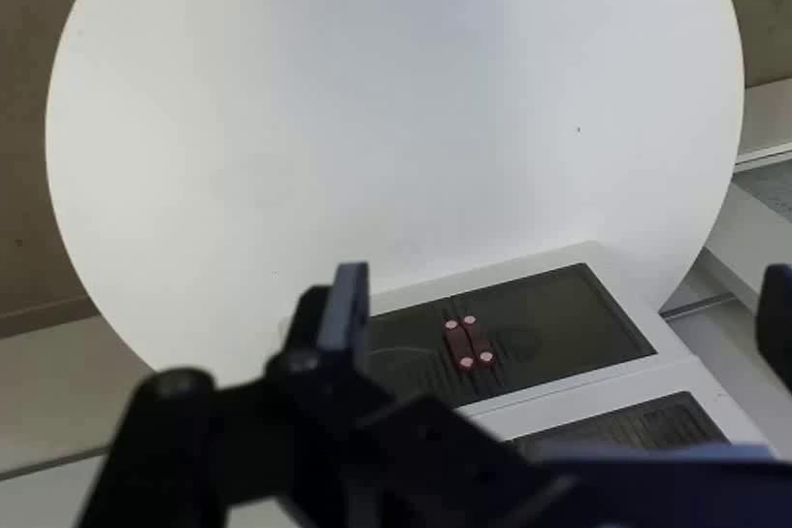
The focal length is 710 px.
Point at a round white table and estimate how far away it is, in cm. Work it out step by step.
Location: (387, 71)
Opposite edges: (47, 149), (737, 149)
Size in the image = 737 − 47 = 690 px
Physical size ≈ 90.7 cm
Depth = focal length × physical size / size in the image = 710 × 90.7 / 690 = 93.3 cm
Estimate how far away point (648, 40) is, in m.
0.905
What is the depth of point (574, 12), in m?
0.872
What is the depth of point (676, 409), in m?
0.759
